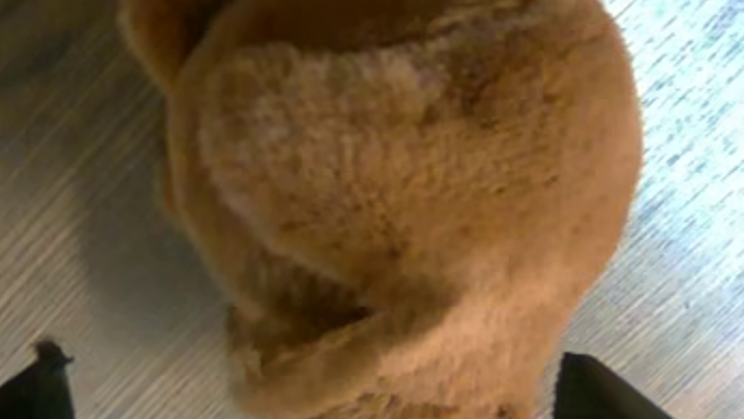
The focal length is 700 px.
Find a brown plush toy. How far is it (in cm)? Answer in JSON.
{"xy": [391, 76], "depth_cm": 9.4}
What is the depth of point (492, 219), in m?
0.10
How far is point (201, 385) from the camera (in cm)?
19.6
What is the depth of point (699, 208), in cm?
20.2
